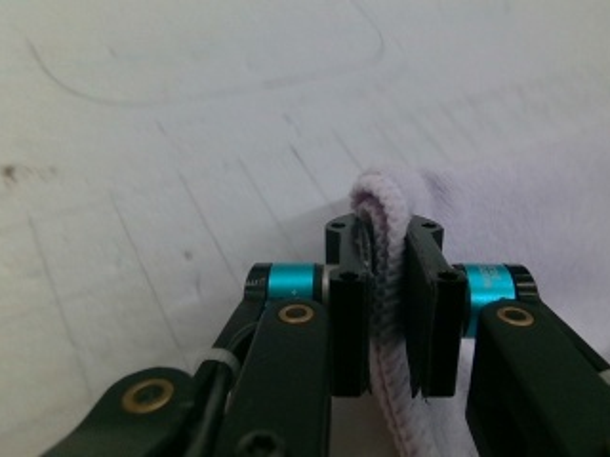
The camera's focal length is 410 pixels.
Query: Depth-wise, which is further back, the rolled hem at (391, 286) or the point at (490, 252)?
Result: the point at (490, 252)
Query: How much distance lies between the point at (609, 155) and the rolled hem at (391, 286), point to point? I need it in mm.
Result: 174 millimetres
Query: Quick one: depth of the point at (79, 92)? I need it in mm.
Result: 136 millimetres
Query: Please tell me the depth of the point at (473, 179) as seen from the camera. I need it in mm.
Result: 157 millimetres
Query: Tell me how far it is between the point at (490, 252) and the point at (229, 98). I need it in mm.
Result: 107 millimetres
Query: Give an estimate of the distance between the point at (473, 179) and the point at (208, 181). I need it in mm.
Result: 100 millimetres
